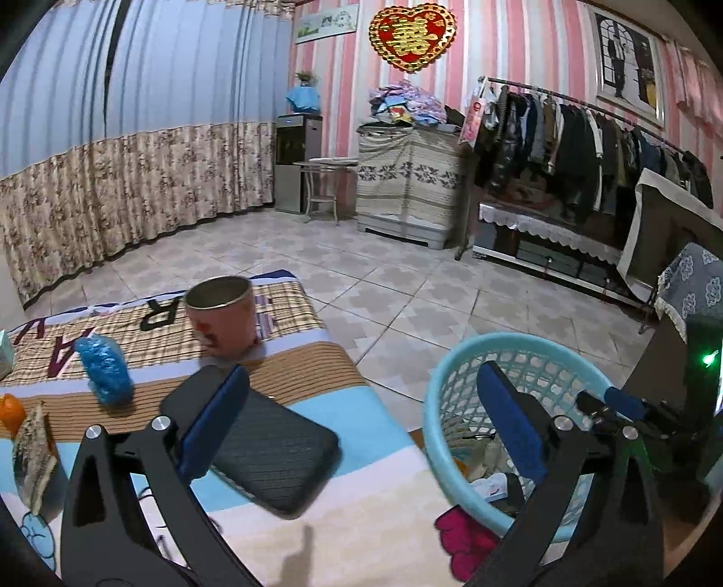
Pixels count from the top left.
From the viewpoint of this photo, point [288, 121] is 2.35 meters away.
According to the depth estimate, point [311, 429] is 0.19 meters from the camera.
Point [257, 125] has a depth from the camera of 2.36 meters.
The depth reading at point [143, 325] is 0.30 meters.
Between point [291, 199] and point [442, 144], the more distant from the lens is point [291, 199].
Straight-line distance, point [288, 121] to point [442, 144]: 1.60 meters.
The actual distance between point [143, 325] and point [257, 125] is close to 2.78 meters.
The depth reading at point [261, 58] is 2.01 meters.
